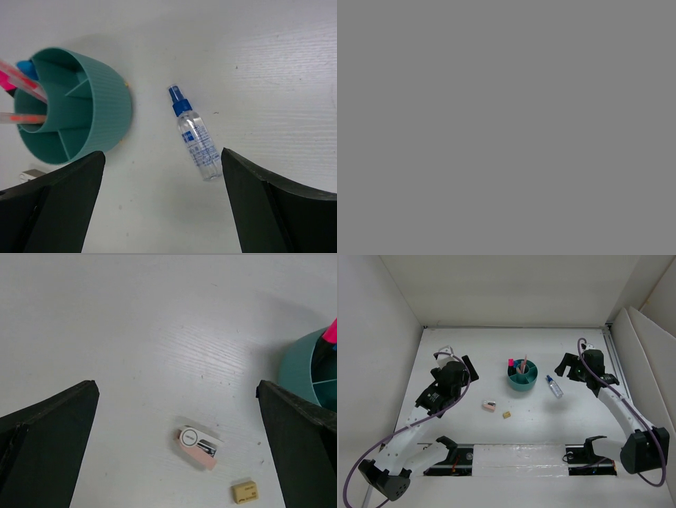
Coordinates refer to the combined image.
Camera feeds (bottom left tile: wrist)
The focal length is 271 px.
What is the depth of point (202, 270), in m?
0.42
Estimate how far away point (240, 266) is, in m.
0.44
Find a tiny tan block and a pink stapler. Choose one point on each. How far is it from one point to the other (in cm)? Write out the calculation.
Tiny tan block: at (244, 491), depth ≈ 37.2 cm
Pink stapler: at (198, 447), depth ≈ 35.2 cm
Difference across the image ≈ 9.4 cm
Depth difference = 37.2 − 35.2 = 2.0 cm
Distance = √(difference across the image² + depth difference²) = √(9.4² + 2.0²) = 9.6 cm
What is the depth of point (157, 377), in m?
0.38
